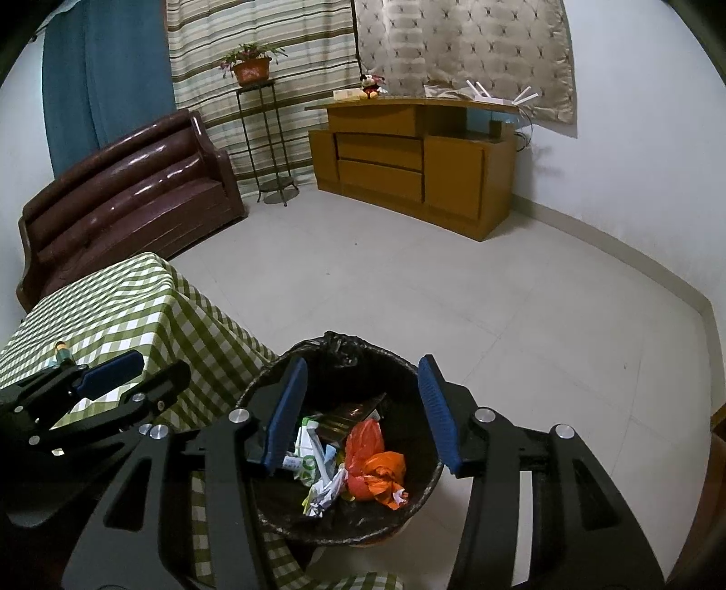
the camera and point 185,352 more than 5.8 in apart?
Yes
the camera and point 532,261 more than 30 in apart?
Yes
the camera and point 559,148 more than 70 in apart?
No
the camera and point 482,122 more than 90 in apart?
No
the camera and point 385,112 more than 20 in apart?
Yes
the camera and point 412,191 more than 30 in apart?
Yes
